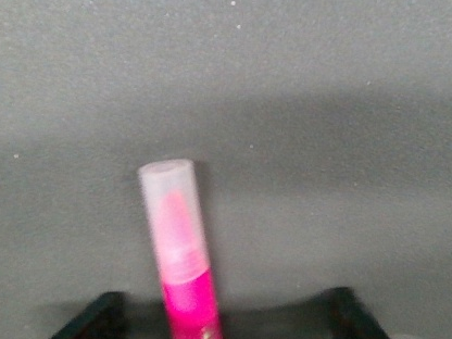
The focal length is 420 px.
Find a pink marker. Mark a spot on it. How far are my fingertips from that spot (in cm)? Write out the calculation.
Where the fingertips would meet: pixel (229, 318), depth ≈ 16.4 cm
Pink marker: pixel (185, 285), depth ≈ 12.9 cm
Forward = object depth − fingertip depth = 12.9 − 16.4 = -3.5 cm
Right of the fingertips ≈ -1.1 cm
Down from the fingertips ≈ -2.3 cm
Distance = √(forward² + right² + down²) = √((-3.5)² + (-1.1)² + (-2.3)²) = 4.3 cm
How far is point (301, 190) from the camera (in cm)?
13.4
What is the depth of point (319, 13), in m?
0.120
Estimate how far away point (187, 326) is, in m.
0.132
